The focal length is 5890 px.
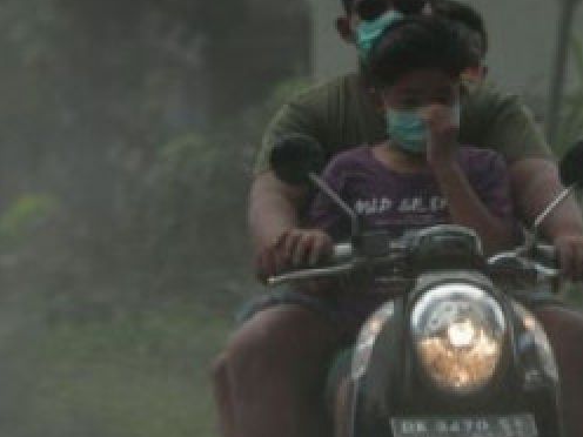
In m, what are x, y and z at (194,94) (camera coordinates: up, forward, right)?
(1.21, 57.57, -0.95)

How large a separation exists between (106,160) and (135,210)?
1059 centimetres

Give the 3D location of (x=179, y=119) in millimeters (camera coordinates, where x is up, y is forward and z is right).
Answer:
(985, 58407, -1113)

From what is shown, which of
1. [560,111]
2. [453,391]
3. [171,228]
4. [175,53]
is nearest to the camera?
[453,391]

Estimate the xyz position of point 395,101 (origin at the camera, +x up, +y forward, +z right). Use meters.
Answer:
(0.28, 13.89, 0.24)

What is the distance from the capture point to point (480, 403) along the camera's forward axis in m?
12.6

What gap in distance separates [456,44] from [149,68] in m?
45.3

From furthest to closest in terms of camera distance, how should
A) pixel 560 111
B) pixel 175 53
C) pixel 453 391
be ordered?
pixel 175 53 > pixel 560 111 > pixel 453 391

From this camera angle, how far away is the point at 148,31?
194 feet

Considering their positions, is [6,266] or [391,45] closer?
[391,45]

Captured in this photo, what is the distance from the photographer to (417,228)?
13829 millimetres

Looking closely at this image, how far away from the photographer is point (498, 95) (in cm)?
1485

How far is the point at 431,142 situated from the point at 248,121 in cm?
3558

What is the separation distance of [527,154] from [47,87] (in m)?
52.3

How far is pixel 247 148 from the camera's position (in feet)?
149

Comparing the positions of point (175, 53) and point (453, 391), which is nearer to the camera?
point (453, 391)

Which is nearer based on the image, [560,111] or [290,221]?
[290,221]

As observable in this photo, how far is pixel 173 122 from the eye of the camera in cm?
5856

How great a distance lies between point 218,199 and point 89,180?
16.7 meters

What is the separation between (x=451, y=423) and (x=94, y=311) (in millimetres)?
33062

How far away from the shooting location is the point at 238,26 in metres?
55.6

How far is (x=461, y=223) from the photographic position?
13.6 meters

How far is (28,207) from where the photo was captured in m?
64.6
